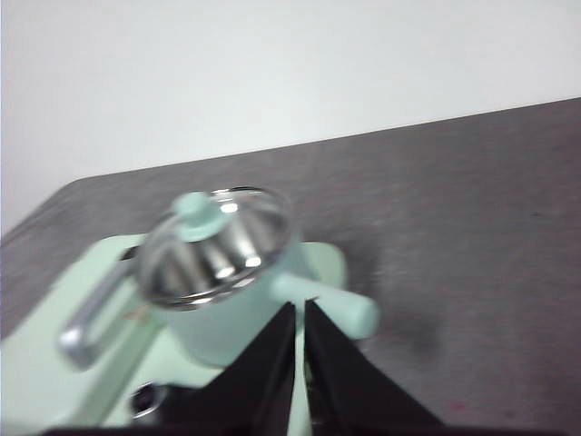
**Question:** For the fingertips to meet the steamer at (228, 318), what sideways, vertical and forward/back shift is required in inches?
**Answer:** Left by 2.2 in, down by 4.8 in, forward by 6.7 in.

